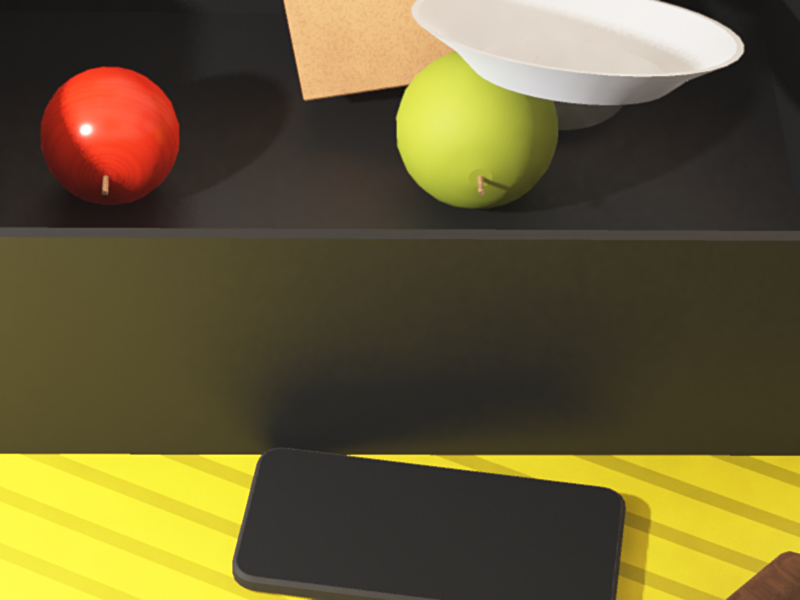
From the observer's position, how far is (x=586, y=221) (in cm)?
116.5

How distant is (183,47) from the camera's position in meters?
1.25

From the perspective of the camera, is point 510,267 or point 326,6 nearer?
point 510,267

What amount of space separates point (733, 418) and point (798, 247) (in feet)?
0.31

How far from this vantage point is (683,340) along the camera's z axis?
1.02 metres

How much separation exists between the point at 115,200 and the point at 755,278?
0.30 meters

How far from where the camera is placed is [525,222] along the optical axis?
1.16m

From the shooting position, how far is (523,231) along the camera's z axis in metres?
0.98

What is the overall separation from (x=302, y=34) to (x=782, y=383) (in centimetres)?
29.1

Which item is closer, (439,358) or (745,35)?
(439,358)

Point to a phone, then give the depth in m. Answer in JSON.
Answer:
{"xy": [423, 532], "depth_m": 1.021}

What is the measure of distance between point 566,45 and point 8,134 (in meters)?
0.26

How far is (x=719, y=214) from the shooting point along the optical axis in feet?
3.84

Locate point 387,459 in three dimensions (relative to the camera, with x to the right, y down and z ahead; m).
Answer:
(-0.005, 0.065, 1.060)

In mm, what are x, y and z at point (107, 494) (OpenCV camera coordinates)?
(-118, 79, 1042)

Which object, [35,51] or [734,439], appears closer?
[734,439]

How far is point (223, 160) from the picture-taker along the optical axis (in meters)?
1.19

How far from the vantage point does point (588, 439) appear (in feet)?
3.47
